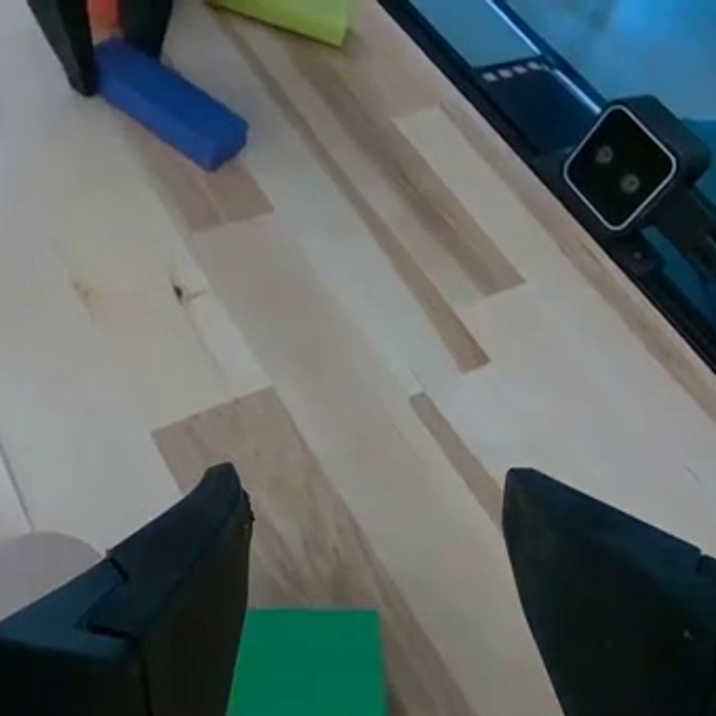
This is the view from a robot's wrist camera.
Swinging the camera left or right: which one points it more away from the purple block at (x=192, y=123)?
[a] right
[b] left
a
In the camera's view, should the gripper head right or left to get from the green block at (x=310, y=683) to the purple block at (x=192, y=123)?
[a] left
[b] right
a
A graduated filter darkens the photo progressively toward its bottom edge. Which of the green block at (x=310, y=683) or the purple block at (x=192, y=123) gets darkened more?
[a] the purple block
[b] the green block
b
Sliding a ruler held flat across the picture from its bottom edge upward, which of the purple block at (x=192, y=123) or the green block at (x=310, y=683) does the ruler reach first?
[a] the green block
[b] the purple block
a
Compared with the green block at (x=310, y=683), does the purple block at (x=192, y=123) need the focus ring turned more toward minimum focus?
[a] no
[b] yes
a
